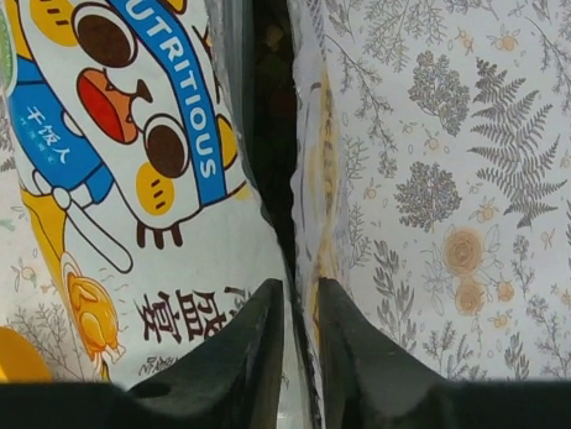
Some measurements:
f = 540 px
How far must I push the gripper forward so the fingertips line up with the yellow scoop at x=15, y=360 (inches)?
2.4 inches
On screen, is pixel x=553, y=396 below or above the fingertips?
below
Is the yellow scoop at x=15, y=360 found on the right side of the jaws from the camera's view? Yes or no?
no
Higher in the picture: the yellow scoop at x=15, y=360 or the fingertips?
the fingertips
